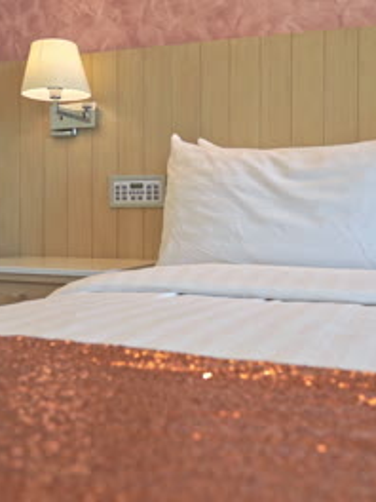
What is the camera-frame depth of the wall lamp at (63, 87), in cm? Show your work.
Opposite edges: (57, 37), (57, 138)
Actual size parallel to the image plane: about 34.7 cm
Size in pixels = 138 - 37 = 101 px
Focal length: about 580 px
Distance = focal length * actual size / size in pixels = 580 * 34.7 / 101 = 199.3 cm
